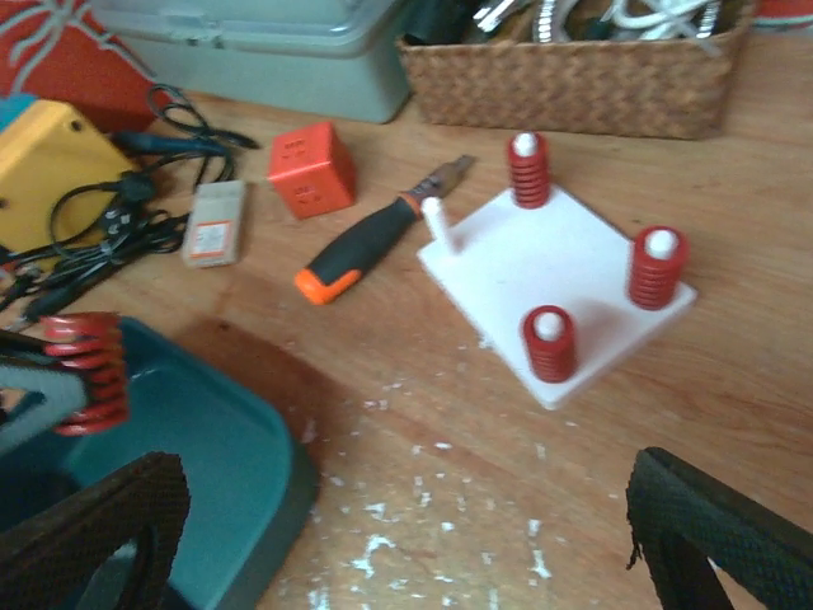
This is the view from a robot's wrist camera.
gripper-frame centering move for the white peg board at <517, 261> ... right: 79 mm, then down: 64 mm
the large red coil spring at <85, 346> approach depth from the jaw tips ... 105 mm
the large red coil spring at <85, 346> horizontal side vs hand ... left
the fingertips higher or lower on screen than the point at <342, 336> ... lower
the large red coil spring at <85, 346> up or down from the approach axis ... down
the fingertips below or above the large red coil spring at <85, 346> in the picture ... below
